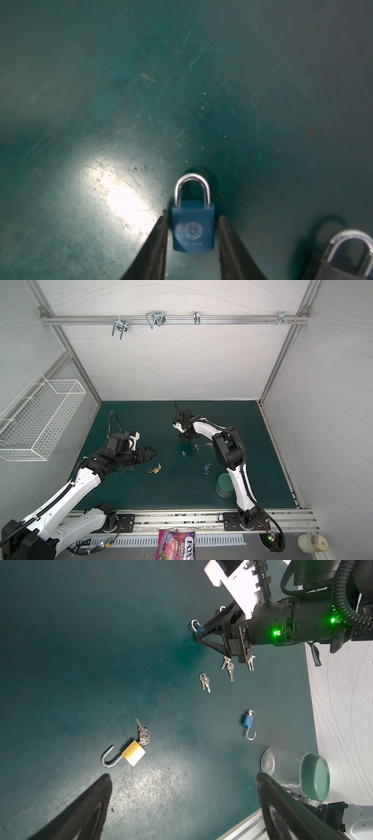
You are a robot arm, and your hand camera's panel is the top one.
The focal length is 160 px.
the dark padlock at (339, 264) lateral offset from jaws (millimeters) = right by 89
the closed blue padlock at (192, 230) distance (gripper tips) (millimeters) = 4
